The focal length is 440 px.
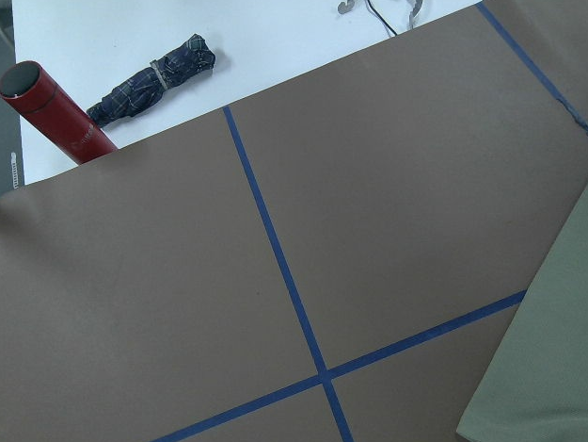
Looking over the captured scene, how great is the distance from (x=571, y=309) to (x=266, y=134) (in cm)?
41.9

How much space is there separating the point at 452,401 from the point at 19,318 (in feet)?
1.721

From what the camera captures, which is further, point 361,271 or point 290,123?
point 290,123

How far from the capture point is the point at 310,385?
1.525 feet

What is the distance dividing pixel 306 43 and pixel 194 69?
20.9 cm

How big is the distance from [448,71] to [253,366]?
46.2 cm

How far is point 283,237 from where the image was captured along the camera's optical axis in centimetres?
54.1

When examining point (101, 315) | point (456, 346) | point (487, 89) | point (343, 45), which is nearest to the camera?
point (456, 346)

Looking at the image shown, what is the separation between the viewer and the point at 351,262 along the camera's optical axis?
0.513 metres

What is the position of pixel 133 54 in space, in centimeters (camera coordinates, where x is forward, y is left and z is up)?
(86.5, 31.8, 32.9)

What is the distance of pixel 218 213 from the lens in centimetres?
56.9

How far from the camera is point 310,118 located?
0.608 m

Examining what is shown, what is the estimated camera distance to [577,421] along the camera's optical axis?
1.346 ft

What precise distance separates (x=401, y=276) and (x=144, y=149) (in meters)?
0.401

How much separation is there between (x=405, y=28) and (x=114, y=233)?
602 millimetres

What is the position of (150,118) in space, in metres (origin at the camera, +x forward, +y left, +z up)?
(0.789, 0.258, 0.185)

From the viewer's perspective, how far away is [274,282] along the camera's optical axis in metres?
0.519

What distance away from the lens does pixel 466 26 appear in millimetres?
628

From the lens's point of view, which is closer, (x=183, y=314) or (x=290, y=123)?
(x=183, y=314)

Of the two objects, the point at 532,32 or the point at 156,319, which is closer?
the point at 156,319

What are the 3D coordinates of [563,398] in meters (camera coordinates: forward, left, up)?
(0.422, -0.261, -0.172)

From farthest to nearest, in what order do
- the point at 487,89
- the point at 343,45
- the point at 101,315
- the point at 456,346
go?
the point at 343,45, the point at 487,89, the point at 101,315, the point at 456,346

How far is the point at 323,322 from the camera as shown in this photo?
490mm
